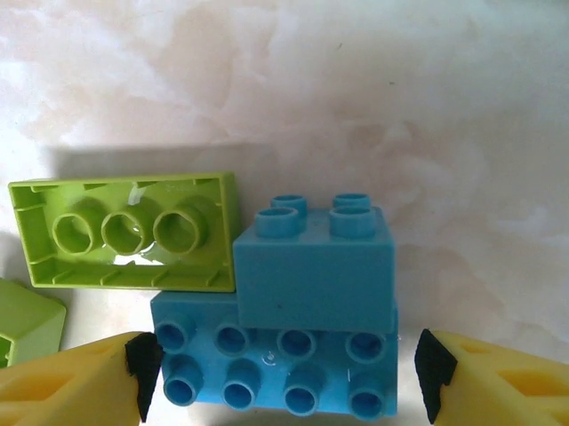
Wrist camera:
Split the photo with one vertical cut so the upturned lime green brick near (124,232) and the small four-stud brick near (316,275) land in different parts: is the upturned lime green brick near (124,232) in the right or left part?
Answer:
Left
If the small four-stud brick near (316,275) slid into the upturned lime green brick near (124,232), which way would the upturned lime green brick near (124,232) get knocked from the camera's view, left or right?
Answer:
Left
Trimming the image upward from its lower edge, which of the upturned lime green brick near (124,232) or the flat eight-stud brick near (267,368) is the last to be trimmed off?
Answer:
The upturned lime green brick
